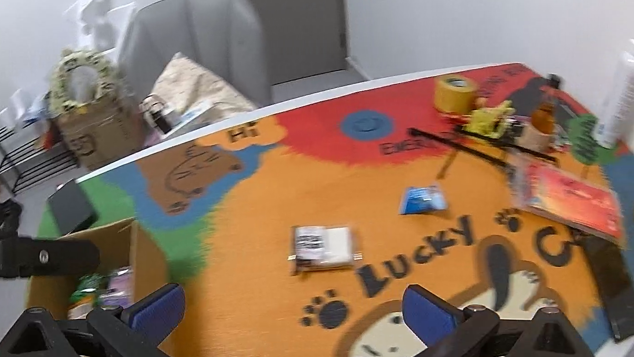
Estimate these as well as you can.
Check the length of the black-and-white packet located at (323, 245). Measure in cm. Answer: 7.7 cm.
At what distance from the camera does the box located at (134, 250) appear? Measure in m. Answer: 0.339 m.
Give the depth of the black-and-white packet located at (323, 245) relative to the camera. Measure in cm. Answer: 40.1 cm.
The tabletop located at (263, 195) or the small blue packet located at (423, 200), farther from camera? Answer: The tabletop.
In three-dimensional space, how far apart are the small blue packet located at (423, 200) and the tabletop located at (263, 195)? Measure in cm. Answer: 22.8 cm.
